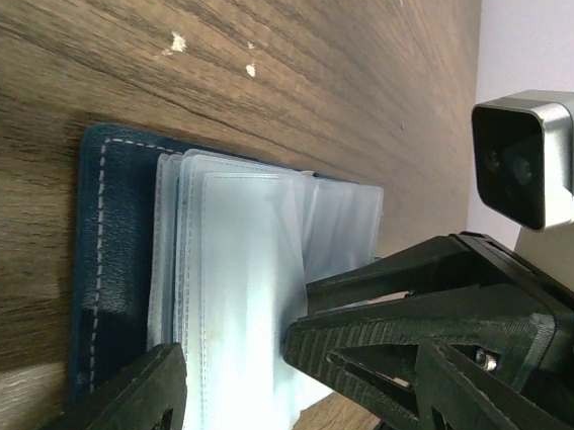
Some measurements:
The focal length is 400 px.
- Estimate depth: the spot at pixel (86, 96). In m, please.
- 0.087m
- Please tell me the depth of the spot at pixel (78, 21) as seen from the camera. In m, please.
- 0.085m
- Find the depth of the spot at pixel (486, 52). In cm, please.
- 71.5cm
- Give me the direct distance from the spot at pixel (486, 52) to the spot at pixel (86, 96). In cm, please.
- 79.7cm
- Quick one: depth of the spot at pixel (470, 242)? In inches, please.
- 6.5in
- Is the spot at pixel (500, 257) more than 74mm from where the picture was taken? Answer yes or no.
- yes
